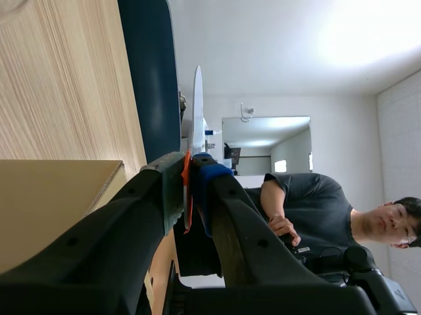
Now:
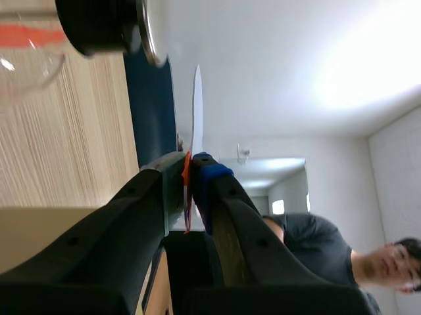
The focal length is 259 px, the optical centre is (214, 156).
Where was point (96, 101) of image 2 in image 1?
[89, 48]
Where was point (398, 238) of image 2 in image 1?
[399, 198]
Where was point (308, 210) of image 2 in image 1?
[311, 169]
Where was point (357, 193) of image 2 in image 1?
[360, 152]
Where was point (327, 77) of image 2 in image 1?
[338, 28]
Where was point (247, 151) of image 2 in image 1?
[251, 110]
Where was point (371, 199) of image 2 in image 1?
[374, 159]
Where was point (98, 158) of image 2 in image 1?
[95, 111]
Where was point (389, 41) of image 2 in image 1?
out of view
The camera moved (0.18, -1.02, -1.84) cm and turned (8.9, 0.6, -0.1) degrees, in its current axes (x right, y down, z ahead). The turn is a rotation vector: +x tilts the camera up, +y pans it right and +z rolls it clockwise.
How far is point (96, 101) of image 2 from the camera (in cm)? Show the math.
In image 1: (89, 48)
Lens distortion: small
Without the rotation = (89, 48) rotated by (-8.9, -0.6, 0.1) degrees = (92, 92)
Parallax in y = 92 - 101 = -9 px, too small to triangulate
Depth ~ 38.0 cm
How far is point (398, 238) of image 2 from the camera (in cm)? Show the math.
In image 1: (399, 198)
Lens distortion: too large to triangulate
Depth ~ 245.0 cm
